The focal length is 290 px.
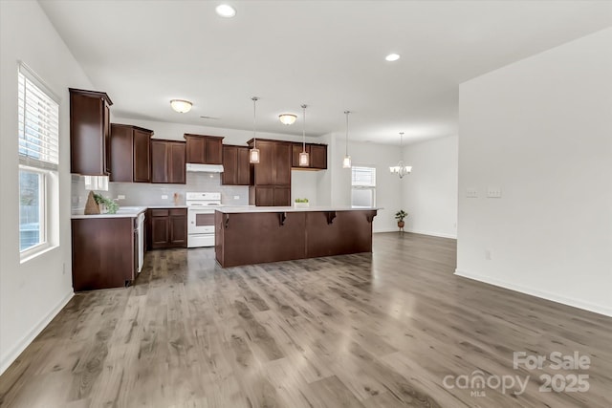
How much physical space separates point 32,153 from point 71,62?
157 centimetres

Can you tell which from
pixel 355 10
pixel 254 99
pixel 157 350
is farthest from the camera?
pixel 254 99

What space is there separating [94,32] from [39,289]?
2533 mm

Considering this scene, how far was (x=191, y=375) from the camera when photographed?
185cm

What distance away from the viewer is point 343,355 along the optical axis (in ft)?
6.85

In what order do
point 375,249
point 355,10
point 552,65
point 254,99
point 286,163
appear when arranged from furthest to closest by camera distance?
point 286,163
point 375,249
point 254,99
point 552,65
point 355,10

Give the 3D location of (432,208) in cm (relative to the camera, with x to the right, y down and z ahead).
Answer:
(369, 14, 849)

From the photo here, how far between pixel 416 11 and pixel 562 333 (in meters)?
3.04

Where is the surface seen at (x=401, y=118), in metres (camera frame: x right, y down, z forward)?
(2.04, -1.83, 6.26)

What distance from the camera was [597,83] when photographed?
116 inches

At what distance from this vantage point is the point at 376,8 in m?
2.55

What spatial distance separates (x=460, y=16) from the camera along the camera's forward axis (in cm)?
267

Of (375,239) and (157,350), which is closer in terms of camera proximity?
(157,350)

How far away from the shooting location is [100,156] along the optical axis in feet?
11.3

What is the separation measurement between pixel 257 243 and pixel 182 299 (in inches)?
71.8

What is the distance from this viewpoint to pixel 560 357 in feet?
6.80

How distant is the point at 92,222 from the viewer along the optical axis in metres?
3.49

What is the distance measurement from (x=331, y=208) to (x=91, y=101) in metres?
3.90

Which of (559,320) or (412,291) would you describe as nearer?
(559,320)

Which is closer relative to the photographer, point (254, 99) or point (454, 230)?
point (254, 99)

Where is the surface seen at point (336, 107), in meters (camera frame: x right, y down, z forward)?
(0.57, -1.82, 5.50)

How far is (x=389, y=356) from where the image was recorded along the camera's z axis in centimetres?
207

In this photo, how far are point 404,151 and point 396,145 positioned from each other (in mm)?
342
